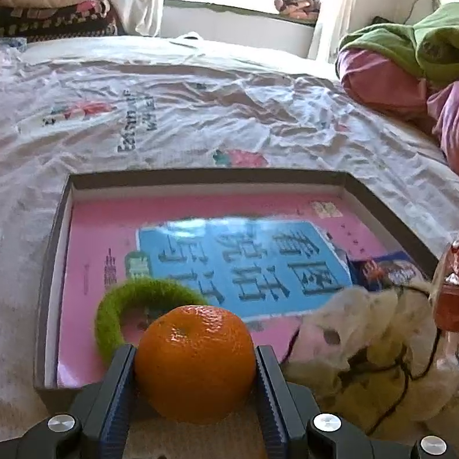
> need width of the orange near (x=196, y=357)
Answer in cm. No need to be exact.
4
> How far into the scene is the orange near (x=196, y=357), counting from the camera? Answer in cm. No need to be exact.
10
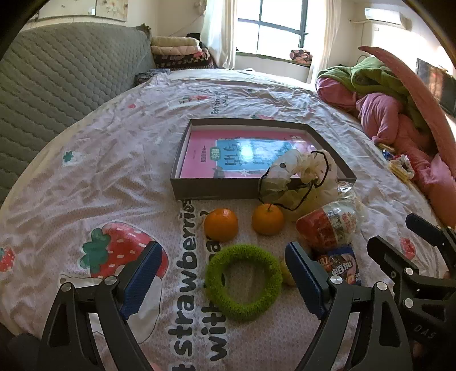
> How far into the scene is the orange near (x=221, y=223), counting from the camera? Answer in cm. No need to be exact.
19
